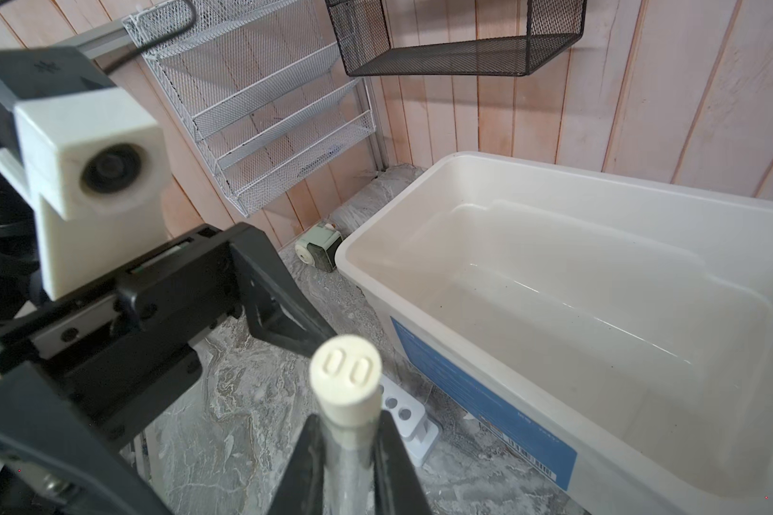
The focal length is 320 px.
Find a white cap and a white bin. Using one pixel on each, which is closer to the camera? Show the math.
White cap: pixel (345, 369), depth ≈ 6.5 cm
White bin: pixel (608, 309), depth ≈ 36.4 cm
Comparison: 6.5 < 36.4
Closer: white cap
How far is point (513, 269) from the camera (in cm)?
44.7
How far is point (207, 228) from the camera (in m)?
0.178
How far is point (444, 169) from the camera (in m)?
0.418
